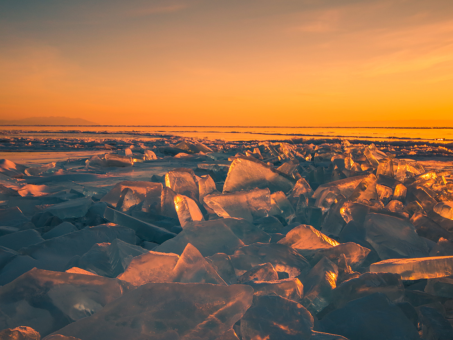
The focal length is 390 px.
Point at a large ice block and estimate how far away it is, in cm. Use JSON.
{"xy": [165, 318], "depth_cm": 149.5}
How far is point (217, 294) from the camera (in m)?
1.58
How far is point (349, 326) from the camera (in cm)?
184.5
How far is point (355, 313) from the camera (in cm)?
188.5
